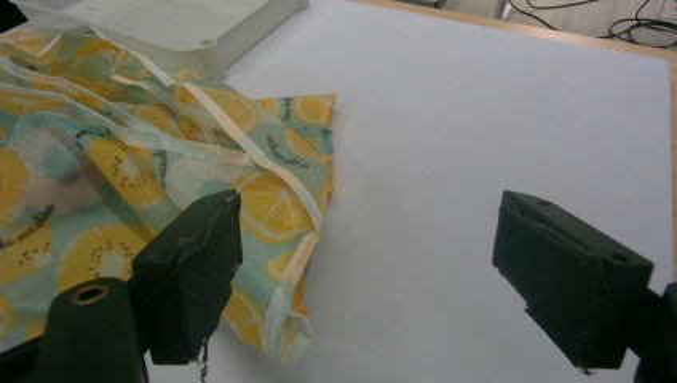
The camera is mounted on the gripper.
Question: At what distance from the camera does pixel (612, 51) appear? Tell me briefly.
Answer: 33.8 cm or so.

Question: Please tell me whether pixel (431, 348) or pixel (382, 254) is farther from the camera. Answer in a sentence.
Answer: I think pixel (382, 254).

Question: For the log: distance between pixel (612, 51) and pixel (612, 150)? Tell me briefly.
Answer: Somewhere around 14.3 cm.

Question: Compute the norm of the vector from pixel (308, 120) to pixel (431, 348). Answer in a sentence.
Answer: My estimate is 18.1 cm.

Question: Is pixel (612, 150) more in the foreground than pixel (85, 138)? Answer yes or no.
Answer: No.

